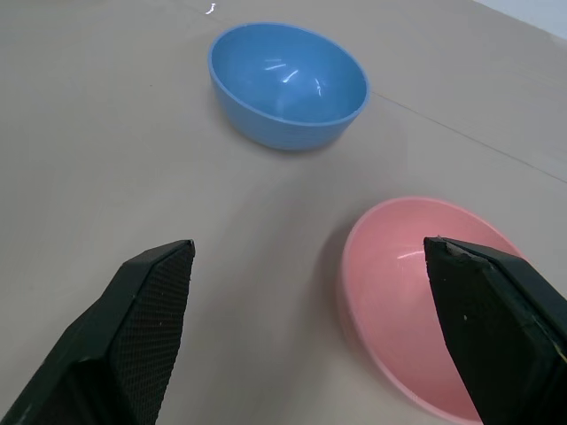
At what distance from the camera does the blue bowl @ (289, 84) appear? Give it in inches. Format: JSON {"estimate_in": 13.0}
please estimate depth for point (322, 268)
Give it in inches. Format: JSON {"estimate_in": 9.9}
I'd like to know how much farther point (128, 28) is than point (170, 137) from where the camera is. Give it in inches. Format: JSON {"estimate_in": 3.0}
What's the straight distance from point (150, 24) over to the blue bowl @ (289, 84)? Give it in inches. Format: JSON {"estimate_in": 7.1}
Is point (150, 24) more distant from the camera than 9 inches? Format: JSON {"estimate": true}
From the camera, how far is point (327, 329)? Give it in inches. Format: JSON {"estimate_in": 9.0}
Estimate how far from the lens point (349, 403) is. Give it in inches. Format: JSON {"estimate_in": 8.1}
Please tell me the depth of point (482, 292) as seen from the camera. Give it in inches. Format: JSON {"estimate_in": 2.8}
